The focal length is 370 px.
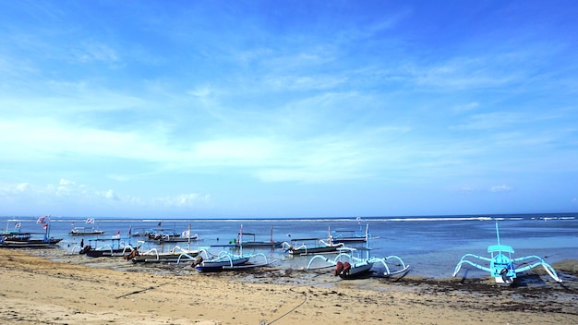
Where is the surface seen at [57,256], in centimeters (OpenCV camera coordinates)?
(-1968, 797, 3180)

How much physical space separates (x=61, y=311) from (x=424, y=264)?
67.2 feet

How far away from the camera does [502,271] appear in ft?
55.6

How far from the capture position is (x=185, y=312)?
10461 mm

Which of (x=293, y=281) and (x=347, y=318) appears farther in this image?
(x=293, y=281)

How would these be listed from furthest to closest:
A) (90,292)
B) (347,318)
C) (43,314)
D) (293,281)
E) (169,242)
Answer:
(169,242) → (293,281) → (90,292) → (347,318) → (43,314)

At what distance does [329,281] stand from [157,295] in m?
8.84

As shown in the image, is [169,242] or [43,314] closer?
[43,314]

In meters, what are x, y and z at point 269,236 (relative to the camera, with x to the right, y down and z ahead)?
(-3.05, 11.42, 57.41)

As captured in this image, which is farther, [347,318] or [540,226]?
[540,226]

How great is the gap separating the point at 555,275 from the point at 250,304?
14.6 meters

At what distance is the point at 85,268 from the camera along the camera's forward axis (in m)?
21.9

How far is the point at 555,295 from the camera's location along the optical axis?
1459 centimetres

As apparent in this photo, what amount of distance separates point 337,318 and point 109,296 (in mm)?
7350

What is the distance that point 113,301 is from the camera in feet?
37.4

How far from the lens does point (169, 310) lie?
1060 centimetres

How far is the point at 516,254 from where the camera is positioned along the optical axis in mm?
28453

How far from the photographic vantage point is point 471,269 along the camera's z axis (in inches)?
828

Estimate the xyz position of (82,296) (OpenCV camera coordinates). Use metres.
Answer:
(-6.46, 4.21, 11.70)

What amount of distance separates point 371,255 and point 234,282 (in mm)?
18088

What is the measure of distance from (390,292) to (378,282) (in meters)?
2.78

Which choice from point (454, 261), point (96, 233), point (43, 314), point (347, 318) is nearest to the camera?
point (43, 314)

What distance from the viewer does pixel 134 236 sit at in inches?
2445
